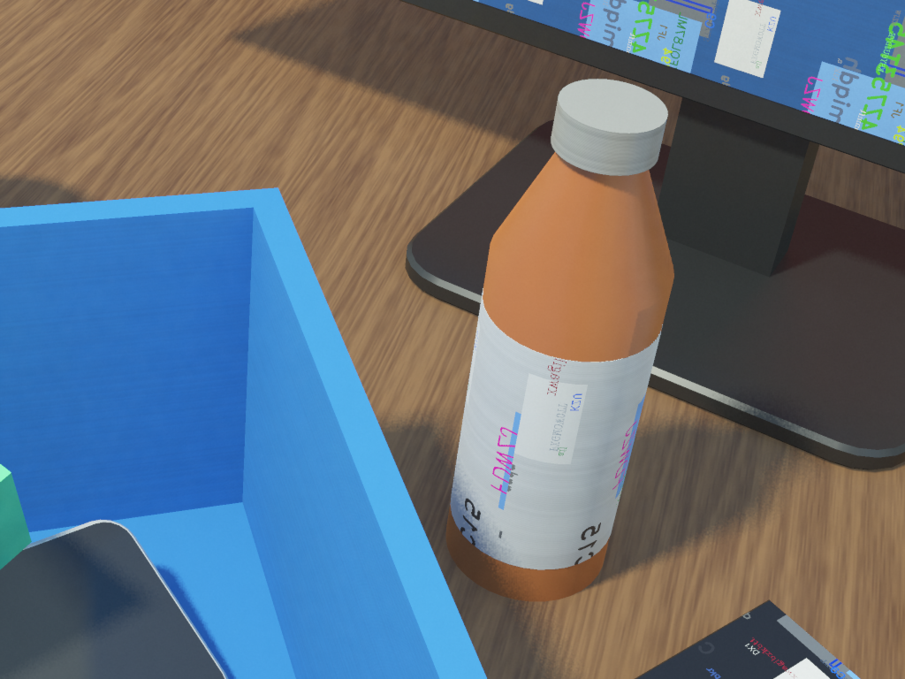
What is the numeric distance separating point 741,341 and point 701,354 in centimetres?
2.1

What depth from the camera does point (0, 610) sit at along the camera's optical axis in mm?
406

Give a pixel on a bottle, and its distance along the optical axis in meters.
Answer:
[564, 352], 0.416 meters

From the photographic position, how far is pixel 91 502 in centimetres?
47.4

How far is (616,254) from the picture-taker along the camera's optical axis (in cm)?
40.5

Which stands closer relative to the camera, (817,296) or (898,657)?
(898,657)

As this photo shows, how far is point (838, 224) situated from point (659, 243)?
0.920 feet

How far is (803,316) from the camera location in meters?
0.607

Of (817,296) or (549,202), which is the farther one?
(817,296)

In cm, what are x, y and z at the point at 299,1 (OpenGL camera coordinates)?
(-8.4, 18.6, -81.3)

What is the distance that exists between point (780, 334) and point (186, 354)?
0.849ft

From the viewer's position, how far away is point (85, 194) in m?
0.637

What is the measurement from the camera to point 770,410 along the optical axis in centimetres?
55.5

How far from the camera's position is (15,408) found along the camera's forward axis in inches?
17.37

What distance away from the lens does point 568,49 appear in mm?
609

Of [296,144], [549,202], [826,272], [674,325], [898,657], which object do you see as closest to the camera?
[549,202]

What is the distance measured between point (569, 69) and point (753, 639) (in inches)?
16.39

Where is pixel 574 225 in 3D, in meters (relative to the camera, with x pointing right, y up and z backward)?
(0.033, 0.031, -0.403)
